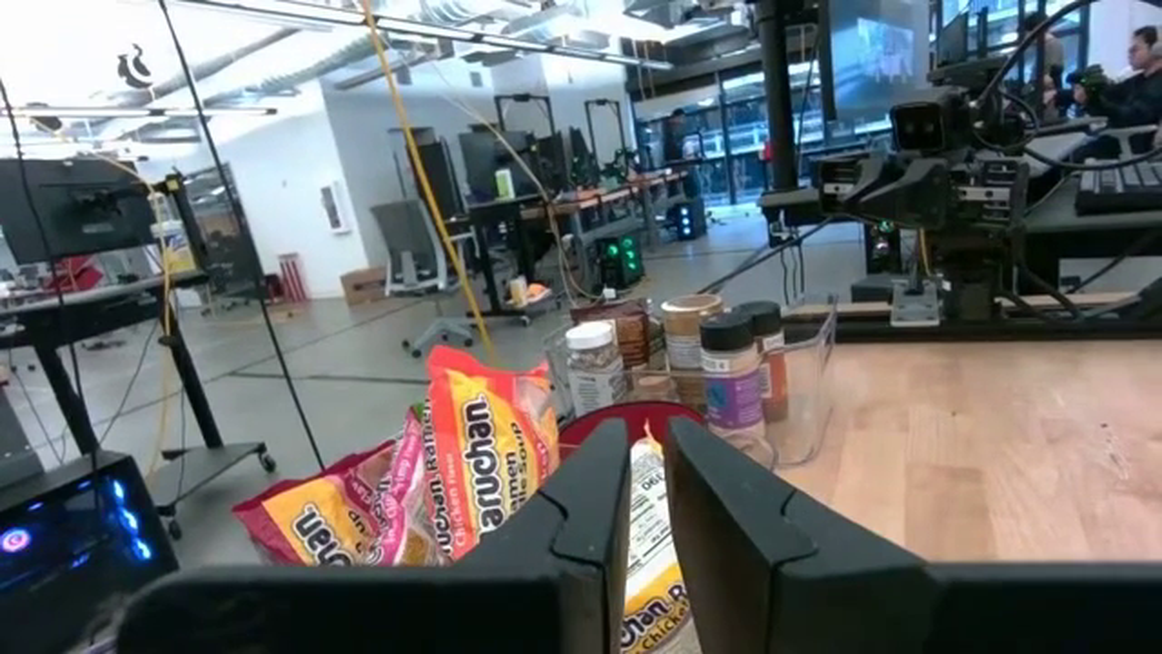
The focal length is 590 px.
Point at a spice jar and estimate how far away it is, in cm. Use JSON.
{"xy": [765, 311], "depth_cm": 51.2}
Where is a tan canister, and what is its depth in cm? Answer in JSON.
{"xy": [683, 309], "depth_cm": 54.9}
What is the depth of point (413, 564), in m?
0.28
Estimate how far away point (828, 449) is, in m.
0.48
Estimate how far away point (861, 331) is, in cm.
70.4
